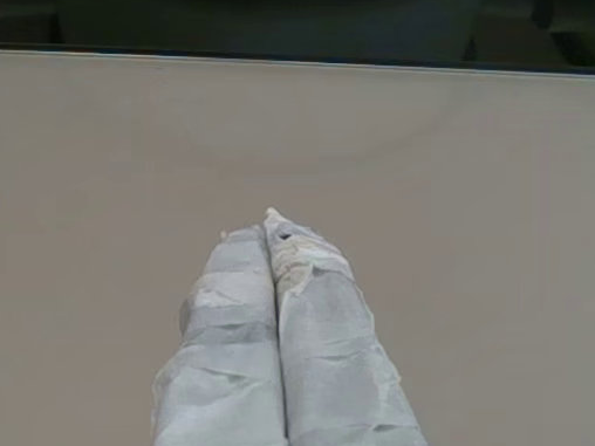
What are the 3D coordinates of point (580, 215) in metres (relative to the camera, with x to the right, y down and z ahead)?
(0.116, -0.002, 0.328)

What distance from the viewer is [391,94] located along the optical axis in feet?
1.226

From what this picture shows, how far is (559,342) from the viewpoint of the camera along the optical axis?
11.08 inches

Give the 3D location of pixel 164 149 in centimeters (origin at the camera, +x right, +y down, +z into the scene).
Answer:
(-6.0, -3.2, 33.5)

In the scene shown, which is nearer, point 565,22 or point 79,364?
point 79,364

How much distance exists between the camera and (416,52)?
0.399 meters

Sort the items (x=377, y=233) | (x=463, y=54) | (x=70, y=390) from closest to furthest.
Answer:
(x=70, y=390) → (x=377, y=233) → (x=463, y=54)

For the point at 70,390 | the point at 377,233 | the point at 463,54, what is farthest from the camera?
the point at 463,54

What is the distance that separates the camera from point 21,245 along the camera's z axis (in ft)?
0.952

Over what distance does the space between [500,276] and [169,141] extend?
0.499ft

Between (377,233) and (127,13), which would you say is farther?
(127,13)

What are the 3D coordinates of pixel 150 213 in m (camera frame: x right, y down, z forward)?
(-0.061, -0.004, 0.307)

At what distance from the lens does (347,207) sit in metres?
0.320

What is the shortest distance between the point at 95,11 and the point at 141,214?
0.504 feet

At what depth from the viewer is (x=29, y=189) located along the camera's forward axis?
12.25 inches

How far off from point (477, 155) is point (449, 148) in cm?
1.2

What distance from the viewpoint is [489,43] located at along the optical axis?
1.338 feet

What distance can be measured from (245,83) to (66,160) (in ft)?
0.318

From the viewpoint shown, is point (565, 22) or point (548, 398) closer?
point (548, 398)

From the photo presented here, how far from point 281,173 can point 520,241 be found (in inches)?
3.99

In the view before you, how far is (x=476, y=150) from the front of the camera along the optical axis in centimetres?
35.1

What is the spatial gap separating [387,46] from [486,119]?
69mm

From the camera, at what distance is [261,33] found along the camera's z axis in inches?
15.79
